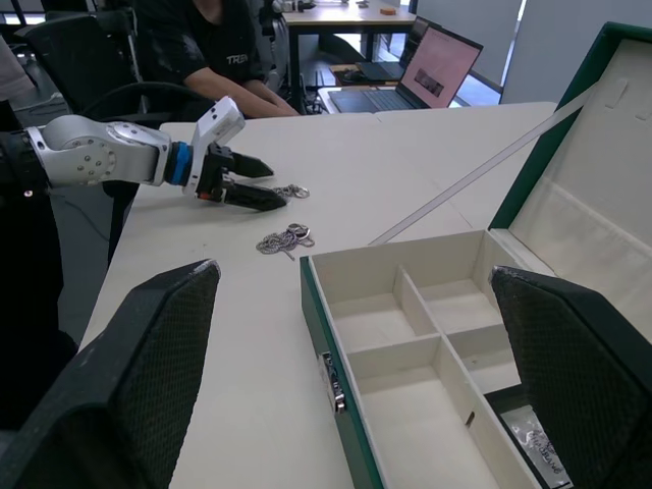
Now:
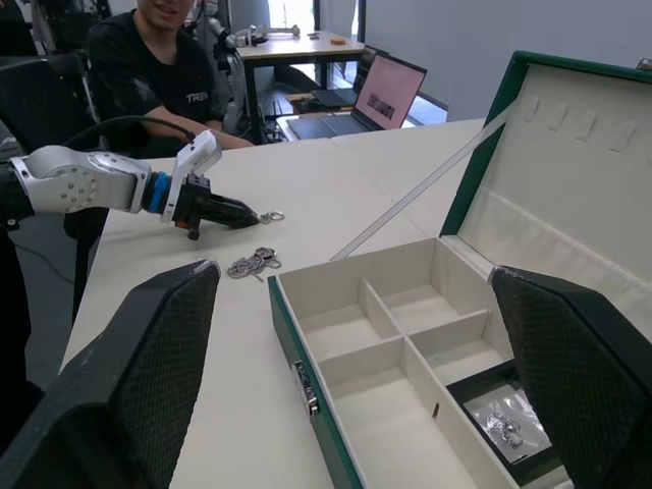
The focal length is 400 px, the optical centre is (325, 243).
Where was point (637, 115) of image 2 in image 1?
out of view
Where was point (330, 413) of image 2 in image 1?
[357, 412]
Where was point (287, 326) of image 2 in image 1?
[318, 312]
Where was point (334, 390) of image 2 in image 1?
[363, 385]
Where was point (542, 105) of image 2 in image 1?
[630, 89]
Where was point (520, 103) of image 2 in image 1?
[603, 85]
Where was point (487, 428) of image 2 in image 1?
[526, 445]
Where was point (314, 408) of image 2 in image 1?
[340, 405]
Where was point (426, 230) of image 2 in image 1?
[473, 222]
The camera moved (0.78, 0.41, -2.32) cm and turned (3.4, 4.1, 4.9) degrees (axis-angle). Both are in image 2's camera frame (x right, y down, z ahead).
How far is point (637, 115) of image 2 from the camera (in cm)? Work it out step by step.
Same point in image 1: out of view, so can't triangulate
Depth: about 25.0 cm
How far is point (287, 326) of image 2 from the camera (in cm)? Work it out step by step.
Same point in image 1: (318, 312)
Lens distortion: small
Without the rotation = (318, 312) rotated by (-3.4, -4.1, -4.9) degrees = (296, 339)
Shift in y = 339 - 326 = 13 px
Pixels from centre = 339 - 243 = 96 px
Depth = (focal length * move down - pixels from centre * move ahead) / shift = (400 * 0.41 - 96 * (-2.32)) / 13 = (164 - (-222.72)) / 13 = 386.72 / 13 = 29.7 cm
